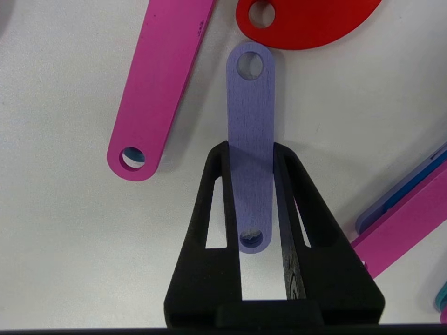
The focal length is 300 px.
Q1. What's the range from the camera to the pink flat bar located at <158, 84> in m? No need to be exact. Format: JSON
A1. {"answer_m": 0.11}

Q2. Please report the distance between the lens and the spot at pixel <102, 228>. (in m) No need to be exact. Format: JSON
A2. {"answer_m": 0.14}

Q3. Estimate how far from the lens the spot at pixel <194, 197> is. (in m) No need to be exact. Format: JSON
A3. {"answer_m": 0.13}

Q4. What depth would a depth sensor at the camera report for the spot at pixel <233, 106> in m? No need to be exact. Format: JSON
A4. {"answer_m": 0.11}

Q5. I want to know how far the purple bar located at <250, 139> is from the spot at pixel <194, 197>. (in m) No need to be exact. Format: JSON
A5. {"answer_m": 0.04}

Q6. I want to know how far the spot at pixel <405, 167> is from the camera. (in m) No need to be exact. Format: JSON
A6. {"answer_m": 0.13}

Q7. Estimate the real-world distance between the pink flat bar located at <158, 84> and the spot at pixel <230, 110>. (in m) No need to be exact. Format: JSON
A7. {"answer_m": 0.03}

